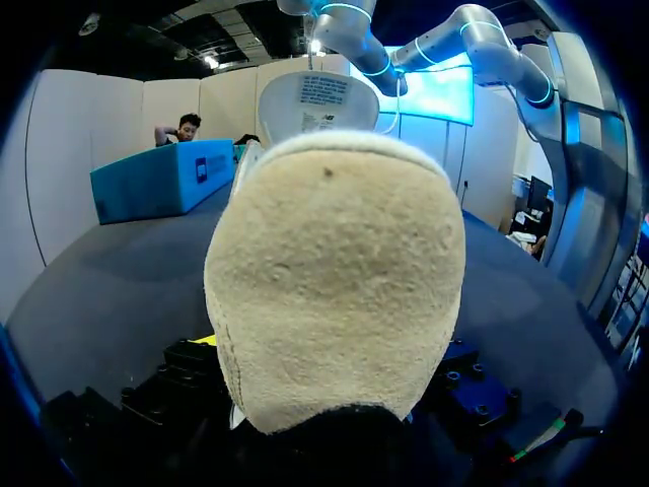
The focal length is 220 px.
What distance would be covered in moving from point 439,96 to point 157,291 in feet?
6.05

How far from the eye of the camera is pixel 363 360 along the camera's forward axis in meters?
0.04

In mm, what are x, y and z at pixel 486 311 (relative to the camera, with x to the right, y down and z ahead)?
(155, 60, 153)

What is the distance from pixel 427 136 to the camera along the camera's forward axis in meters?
1.80

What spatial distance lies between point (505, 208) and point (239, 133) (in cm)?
348.5

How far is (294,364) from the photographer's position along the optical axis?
0.04 metres

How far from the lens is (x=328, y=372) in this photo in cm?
4.2

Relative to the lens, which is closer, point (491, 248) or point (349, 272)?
point (349, 272)

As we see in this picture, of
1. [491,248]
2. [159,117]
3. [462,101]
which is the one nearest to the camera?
[491,248]

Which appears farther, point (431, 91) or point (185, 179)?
point (431, 91)

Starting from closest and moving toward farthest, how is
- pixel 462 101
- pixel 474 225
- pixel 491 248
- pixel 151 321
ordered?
pixel 151 321, pixel 491 248, pixel 474 225, pixel 462 101

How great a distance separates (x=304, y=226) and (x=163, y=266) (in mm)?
244

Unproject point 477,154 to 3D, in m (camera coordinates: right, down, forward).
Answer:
(1.786, -1.083, 1.829)

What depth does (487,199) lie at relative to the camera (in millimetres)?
2034

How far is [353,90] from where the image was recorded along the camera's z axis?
11.4 cm

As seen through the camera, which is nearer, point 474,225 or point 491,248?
point 491,248

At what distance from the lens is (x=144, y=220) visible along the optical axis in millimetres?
330

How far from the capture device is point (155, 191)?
1.026 ft

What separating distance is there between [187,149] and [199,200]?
0.12 m

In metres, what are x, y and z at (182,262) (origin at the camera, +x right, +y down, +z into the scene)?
(-0.164, 0.016, 0.211)

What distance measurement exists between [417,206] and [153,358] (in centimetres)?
17.3

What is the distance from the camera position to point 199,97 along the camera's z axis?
1.91 metres

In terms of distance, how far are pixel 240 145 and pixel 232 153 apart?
1149mm
